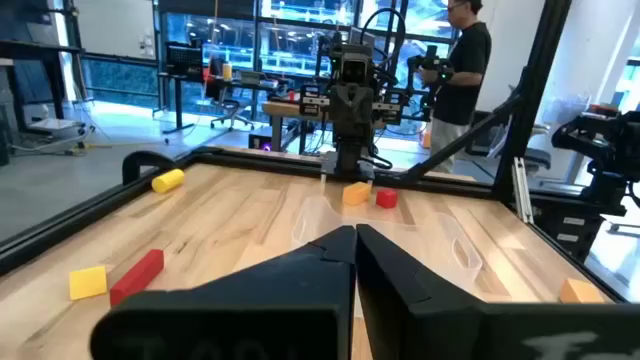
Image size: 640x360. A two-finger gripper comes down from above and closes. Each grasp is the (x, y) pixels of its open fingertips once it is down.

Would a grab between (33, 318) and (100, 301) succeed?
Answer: No

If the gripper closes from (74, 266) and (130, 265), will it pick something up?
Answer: No

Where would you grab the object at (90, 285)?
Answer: [[59, 290], [116, 280]]

